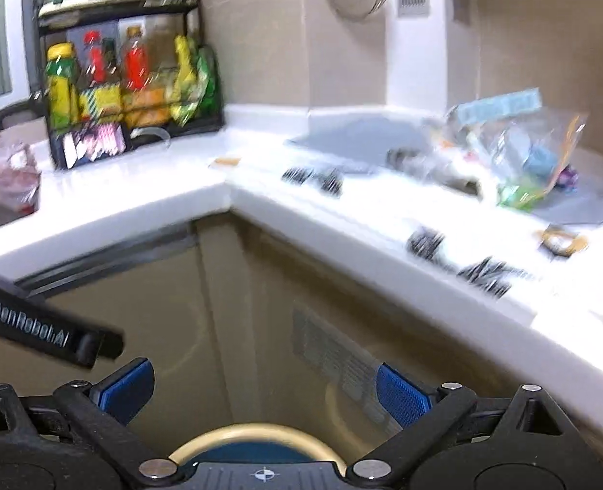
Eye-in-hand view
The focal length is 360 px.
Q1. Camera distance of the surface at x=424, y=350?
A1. About 28.3 centimetres

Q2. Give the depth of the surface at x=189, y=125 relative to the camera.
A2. About 78.9 centimetres

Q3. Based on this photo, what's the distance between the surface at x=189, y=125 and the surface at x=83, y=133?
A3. About 24.9 centimetres

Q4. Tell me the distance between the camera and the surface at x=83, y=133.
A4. About 62.7 centimetres

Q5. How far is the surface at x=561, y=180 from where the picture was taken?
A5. About 41.2 centimetres

